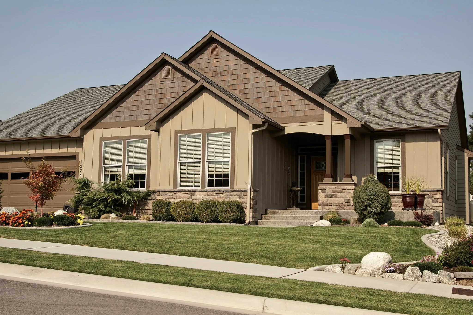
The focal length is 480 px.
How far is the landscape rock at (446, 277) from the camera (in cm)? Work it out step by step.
Opposite edges: (438, 270), (455, 284)
True size ≈ 36.8 cm
Size in pixels = sqrt((455 - 438)^2 + (284 - 270)^2) = 22 px
Distance from the camera = focal length * true size / size in pixels = 480 * 36.8 / 22 = 802.9 cm
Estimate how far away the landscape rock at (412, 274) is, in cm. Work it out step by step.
Opposite edges: (403, 275), (421, 274)
True size ≈ 31.0 cm
Size in pixels = sqrt((421 - 403)^2 + (275 - 274)^2) = 18 px
Distance from the camera = focal length * true size / size in pixels = 480 * 31.0 / 18 = 826.7 cm
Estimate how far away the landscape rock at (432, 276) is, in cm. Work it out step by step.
Opposite edges: (422, 276), (439, 278)
True size ≈ 29.6 cm
Size in pixels = sqrt((439 - 422)^2 + (278 - 276)^2) = 17 px
Distance from the camera = focal length * true size / size in pixels = 480 * 29.6 / 17 = 835.8 cm
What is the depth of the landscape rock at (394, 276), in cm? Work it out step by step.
Opposite edges: (382, 274), (403, 276)
True size ≈ 36.2 cm
Size in pixels = sqrt((403 - 382)^2 + (276 - 274)^2) = 21 px
Distance from the camera = focal length * true size / size in pixels = 480 * 36.2 / 21 = 827.4 cm
